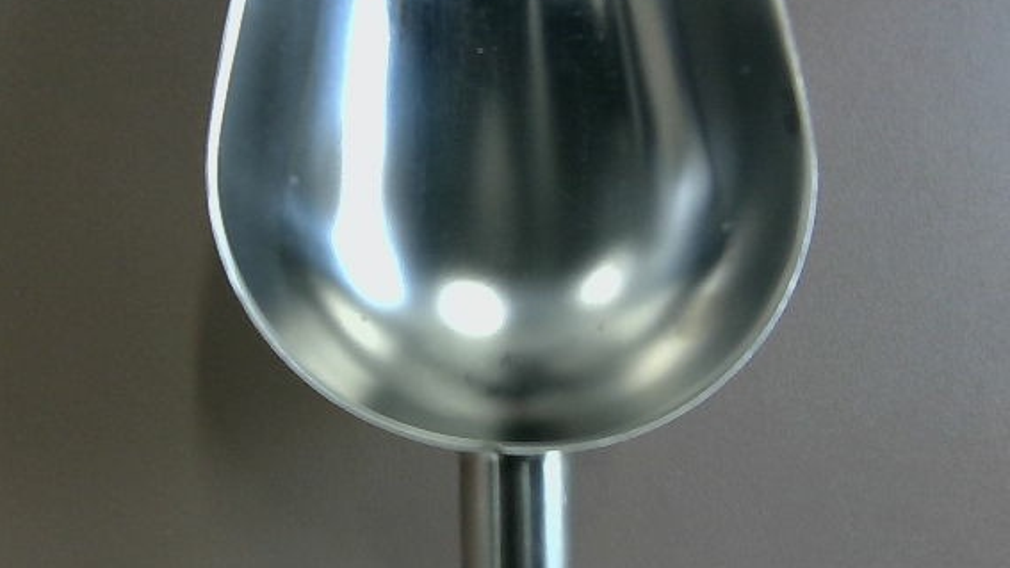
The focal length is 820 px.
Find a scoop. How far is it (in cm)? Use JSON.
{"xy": [513, 159], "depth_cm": 14.6}
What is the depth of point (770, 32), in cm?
16.3
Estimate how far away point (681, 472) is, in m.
0.20
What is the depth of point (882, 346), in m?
0.20
